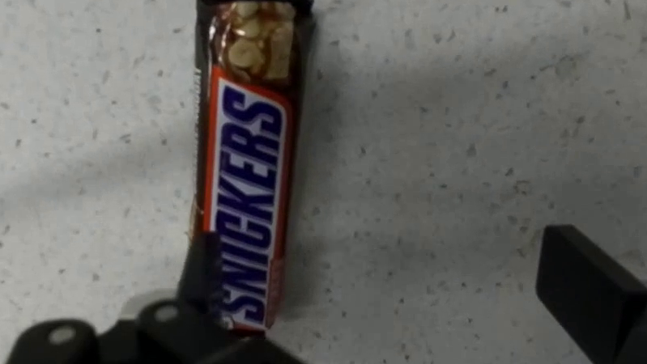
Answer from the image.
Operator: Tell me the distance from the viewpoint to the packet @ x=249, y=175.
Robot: ~17.0 centimetres
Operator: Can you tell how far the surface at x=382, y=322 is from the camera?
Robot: ~21.6 centimetres
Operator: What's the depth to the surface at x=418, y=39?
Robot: ~18.6 centimetres
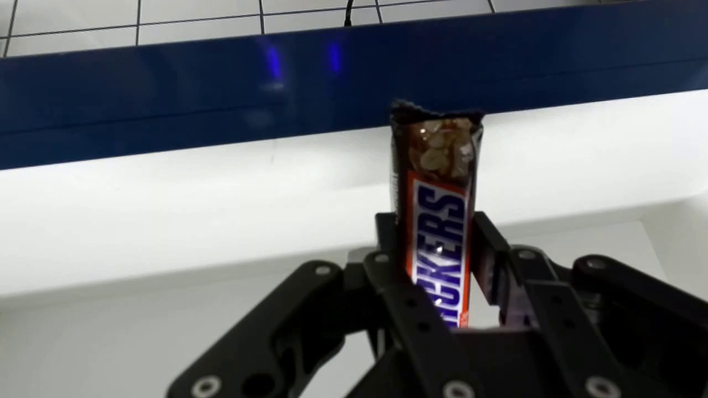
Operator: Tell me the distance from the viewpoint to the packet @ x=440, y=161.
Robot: ~14.3 centimetres
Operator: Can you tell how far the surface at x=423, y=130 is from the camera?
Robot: ~14.1 centimetres
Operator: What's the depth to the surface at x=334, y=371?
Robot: ~48.0 centimetres
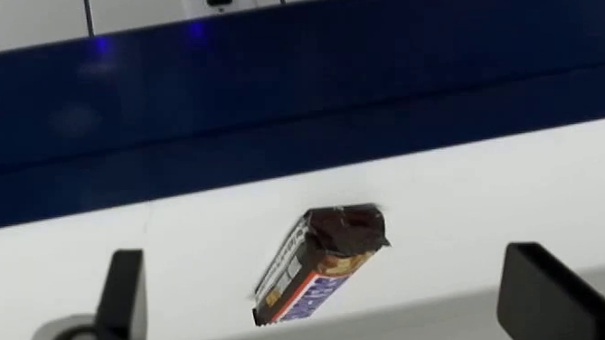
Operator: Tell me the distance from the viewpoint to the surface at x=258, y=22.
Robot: ~25.9 centimetres
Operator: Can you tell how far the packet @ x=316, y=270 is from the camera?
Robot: ~26.2 centimetres
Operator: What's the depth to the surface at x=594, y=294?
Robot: ~13.7 centimetres
